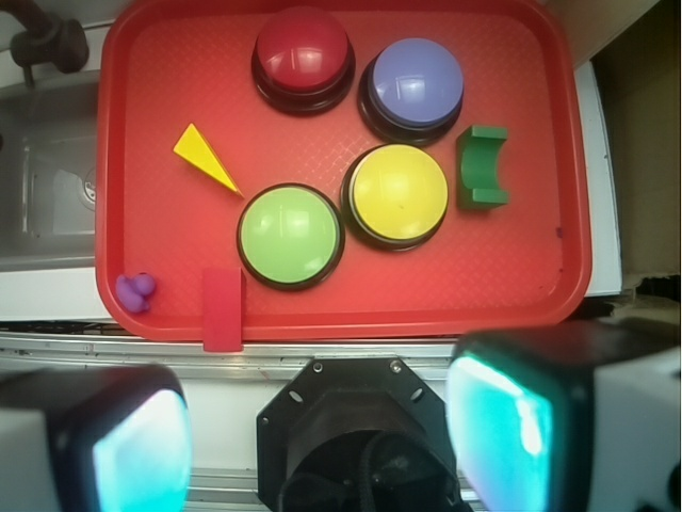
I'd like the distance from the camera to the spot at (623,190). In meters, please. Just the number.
0.293
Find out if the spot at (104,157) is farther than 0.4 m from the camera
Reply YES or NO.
NO
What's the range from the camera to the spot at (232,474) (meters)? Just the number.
0.277
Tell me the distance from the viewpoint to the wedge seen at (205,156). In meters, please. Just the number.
0.263
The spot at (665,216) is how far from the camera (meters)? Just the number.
0.263
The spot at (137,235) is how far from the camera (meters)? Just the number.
0.287
